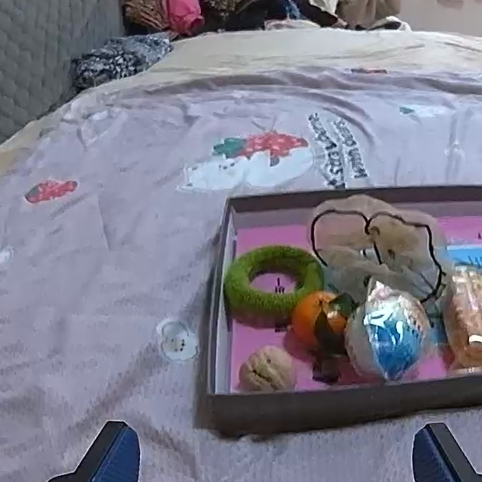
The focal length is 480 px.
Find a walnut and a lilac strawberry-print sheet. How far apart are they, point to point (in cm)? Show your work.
Walnut: pixel (266, 369), depth ≈ 27.1 cm
Lilac strawberry-print sheet: pixel (102, 360), depth ≈ 30.7 cm
Offset in the image plane ≈ 11.2 cm
Depth offset = 30.7 - 27.1 = 3.6 cm
Distance = sqrt(offset in the image plane^2 + depth offset^2) = sqrt(11.2^2 + 3.6^2) = 11.8 cm
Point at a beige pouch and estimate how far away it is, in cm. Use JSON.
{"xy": [378, 241], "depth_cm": 34.2}
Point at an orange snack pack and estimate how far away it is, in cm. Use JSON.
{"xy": [480, 318], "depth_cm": 28.7}
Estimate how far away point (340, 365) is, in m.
0.306
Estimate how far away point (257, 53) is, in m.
1.143
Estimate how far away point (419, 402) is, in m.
0.261
